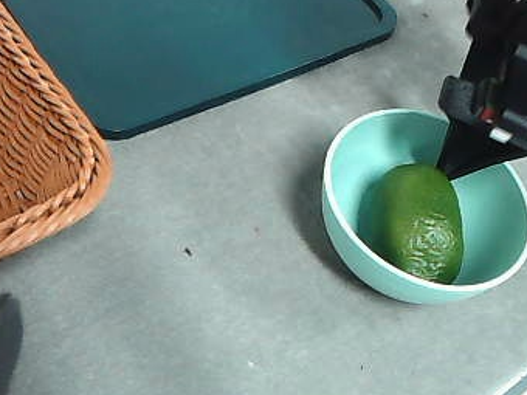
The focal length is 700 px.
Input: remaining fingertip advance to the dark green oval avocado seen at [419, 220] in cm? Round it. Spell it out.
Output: twenty-four centimetres
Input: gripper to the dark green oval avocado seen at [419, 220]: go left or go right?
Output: right
